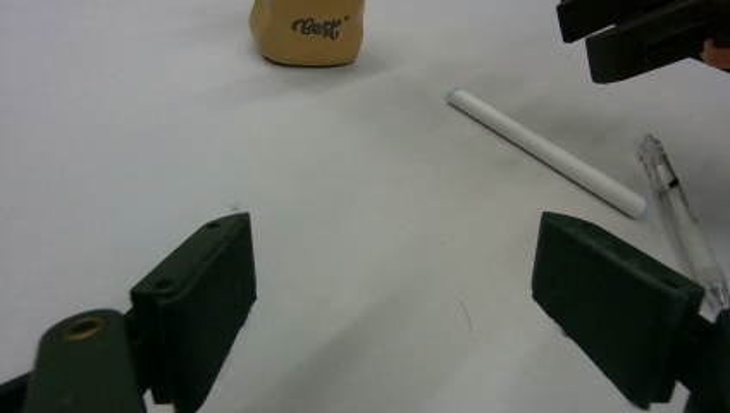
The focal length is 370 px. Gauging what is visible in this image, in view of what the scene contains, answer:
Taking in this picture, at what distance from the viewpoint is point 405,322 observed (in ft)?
0.514

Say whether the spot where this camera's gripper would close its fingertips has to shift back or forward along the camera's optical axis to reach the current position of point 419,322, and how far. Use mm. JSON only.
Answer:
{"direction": "forward", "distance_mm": 45}

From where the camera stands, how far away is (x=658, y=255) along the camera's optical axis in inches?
8.18

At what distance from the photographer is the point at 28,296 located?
138 millimetres

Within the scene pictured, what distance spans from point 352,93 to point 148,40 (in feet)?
0.506

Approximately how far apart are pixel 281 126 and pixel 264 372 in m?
0.146

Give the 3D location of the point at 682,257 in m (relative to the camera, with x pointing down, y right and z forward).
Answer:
(0.029, 0.182, 0.211)

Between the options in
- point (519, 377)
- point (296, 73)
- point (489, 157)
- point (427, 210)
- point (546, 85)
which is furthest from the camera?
point (546, 85)

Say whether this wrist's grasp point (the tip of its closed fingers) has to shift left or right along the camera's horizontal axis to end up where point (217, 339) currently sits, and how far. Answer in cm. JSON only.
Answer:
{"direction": "left", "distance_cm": 4.0}

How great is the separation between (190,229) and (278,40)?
0.507 feet

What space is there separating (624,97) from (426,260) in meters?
0.287

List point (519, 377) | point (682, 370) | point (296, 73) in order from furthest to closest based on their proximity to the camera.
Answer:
1. point (296, 73)
2. point (519, 377)
3. point (682, 370)

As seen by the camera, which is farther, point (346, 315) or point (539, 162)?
point (539, 162)

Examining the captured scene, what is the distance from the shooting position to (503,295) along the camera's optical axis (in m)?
0.174

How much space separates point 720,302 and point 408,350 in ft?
0.543

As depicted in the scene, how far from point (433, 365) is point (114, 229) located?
14.8 centimetres

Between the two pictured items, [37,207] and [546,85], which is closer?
[37,207]

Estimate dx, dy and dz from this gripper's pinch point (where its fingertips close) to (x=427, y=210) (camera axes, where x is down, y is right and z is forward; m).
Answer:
(-0.004, 0.024, 0.090)

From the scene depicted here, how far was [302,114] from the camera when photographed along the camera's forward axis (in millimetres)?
241

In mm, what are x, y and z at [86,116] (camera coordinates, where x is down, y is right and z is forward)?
(-50, -155, 208)

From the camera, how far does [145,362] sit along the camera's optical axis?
6.3 cm

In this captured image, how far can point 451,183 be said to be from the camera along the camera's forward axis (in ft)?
0.723

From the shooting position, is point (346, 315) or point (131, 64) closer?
point (346, 315)

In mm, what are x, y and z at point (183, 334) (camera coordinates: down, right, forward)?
(22, -31, 64)

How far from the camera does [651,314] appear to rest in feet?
0.214

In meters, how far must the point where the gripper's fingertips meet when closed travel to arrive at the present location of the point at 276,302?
0.070

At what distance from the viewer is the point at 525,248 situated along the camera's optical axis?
196 mm
